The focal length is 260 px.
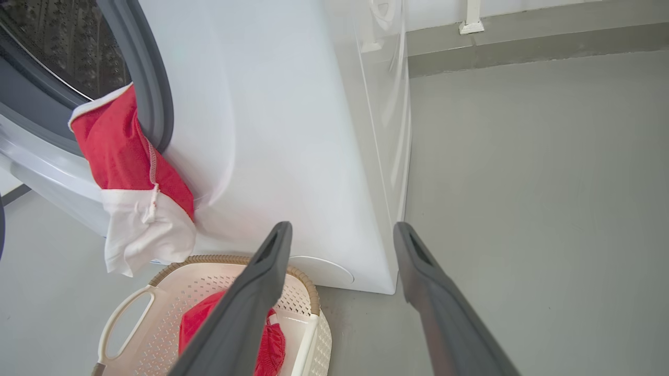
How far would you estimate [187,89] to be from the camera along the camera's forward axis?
0.21m

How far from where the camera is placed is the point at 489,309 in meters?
0.37

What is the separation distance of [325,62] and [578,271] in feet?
1.58

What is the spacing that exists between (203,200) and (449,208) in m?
0.44

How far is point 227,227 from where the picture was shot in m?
0.36

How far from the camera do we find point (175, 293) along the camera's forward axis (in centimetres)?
42.2

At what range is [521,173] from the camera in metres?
0.52

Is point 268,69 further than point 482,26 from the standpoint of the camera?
No

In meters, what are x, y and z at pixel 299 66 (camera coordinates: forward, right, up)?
(0.159, -0.021, 0.077)

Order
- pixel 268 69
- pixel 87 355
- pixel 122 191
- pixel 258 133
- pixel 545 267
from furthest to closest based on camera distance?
pixel 87 355 > pixel 545 267 > pixel 122 191 > pixel 258 133 > pixel 268 69

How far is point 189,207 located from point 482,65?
3.033 feet

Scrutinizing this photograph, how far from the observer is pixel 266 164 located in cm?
23.7

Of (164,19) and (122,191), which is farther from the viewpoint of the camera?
(122,191)

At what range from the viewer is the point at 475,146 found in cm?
60.3

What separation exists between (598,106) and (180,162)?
2.880 feet

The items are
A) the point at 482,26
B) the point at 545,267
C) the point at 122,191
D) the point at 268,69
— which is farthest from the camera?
the point at 482,26

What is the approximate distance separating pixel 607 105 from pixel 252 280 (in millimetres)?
868

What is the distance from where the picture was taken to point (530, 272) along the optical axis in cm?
39.0

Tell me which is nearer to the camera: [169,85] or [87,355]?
[169,85]

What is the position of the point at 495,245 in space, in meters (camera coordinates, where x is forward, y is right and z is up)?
(0.435, 0.280, -0.101)

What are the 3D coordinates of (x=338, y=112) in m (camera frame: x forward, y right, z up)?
(0.178, 0.004, 0.053)

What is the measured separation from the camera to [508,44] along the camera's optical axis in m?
0.75

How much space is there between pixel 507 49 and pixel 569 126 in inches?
13.68
